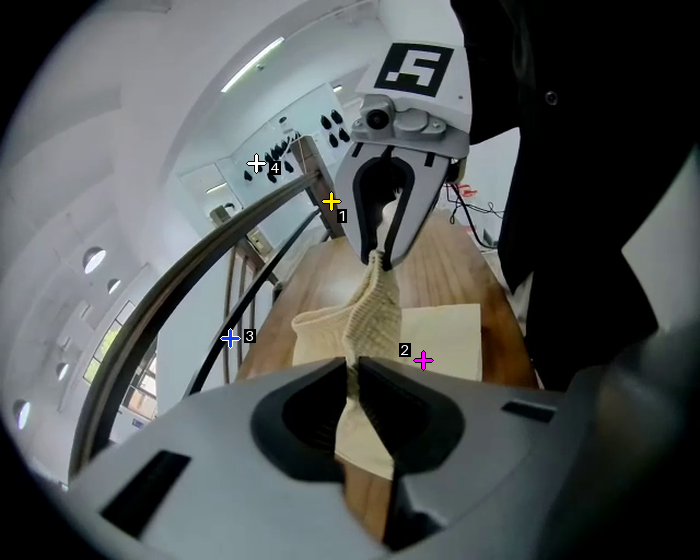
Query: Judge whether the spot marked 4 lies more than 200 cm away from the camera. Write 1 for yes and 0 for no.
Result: 1
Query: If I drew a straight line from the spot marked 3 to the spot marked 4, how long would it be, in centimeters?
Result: 344.6 cm
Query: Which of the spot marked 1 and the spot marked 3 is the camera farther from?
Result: the spot marked 3
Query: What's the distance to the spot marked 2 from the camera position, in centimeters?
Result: 22.0 cm
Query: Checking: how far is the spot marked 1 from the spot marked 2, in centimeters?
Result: 130.5 cm
